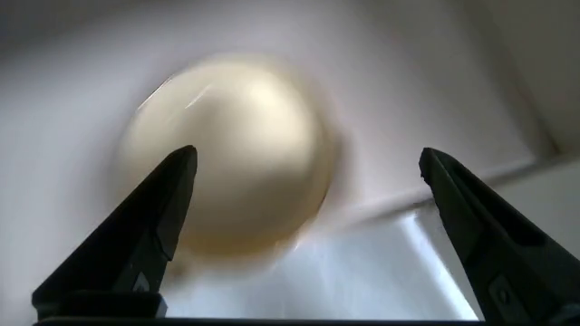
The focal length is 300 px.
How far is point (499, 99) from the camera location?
0.23 m

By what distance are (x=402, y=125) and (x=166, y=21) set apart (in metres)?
0.25

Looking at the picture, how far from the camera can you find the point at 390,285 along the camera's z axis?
563 mm

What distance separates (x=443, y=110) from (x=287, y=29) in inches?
6.29

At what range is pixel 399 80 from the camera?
0.848 ft

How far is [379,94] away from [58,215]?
0.30 m

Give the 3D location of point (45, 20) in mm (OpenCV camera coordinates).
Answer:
(-242, -141, 297)

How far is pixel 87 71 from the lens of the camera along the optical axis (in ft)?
0.96

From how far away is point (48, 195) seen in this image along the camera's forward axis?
10.65 inches

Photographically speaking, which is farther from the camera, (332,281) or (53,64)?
(332,281)

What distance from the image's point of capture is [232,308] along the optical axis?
60.1cm

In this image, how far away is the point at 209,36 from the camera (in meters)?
0.29

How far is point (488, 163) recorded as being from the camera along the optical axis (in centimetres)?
23.5

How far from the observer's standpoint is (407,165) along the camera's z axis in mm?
241

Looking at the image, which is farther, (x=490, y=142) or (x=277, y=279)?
(x=277, y=279)

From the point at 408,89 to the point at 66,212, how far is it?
321 mm

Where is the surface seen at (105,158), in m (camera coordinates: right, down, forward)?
(-0.170, -0.003, 0.277)

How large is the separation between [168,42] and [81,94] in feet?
0.32

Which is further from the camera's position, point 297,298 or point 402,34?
point 297,298

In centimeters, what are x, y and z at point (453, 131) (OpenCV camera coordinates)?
(13.4, -2.4, 24.1)

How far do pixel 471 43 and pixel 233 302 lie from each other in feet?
1.93
